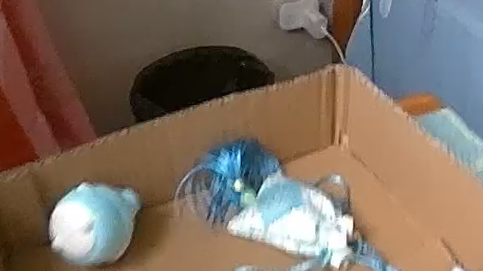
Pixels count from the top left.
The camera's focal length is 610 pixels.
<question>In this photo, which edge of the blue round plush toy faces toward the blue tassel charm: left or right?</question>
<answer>right</answer>
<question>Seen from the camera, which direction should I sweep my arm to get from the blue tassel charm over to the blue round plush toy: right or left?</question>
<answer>left</answer>
